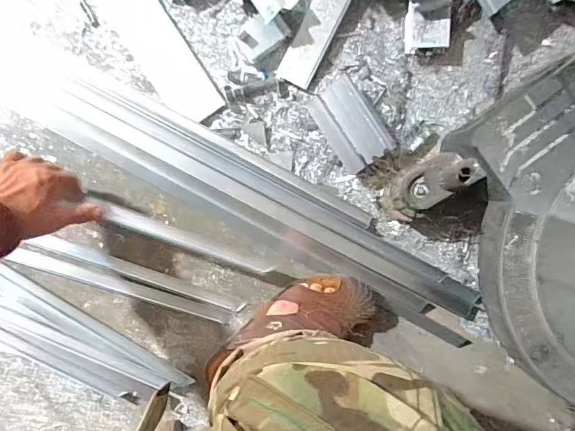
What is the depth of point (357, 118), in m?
0.53
